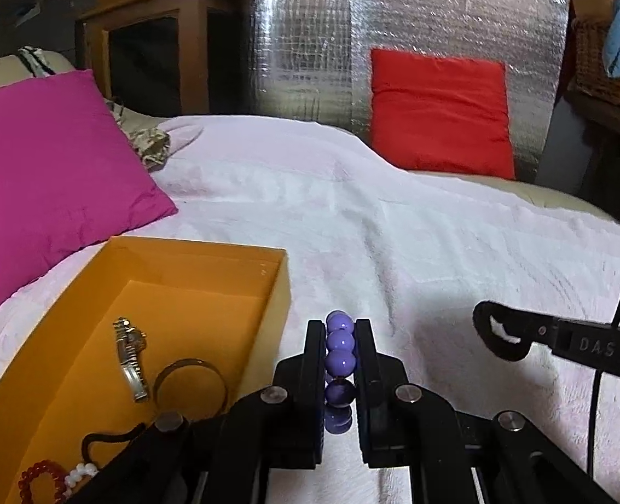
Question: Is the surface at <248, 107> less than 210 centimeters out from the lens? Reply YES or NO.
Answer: YES

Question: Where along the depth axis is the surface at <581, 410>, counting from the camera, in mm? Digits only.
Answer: 196

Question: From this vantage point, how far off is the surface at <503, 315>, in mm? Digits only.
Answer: 192

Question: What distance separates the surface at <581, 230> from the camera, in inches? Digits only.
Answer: 17.4

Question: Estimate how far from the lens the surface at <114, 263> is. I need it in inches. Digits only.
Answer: 12.6

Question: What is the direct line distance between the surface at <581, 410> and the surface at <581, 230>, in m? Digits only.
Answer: 0.385

